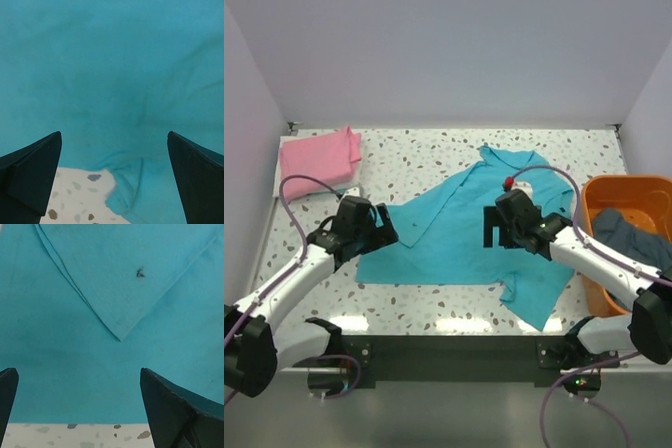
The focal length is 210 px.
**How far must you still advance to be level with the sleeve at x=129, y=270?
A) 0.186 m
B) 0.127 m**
B) 0.127 m

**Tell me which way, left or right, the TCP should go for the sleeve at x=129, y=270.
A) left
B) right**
B) right

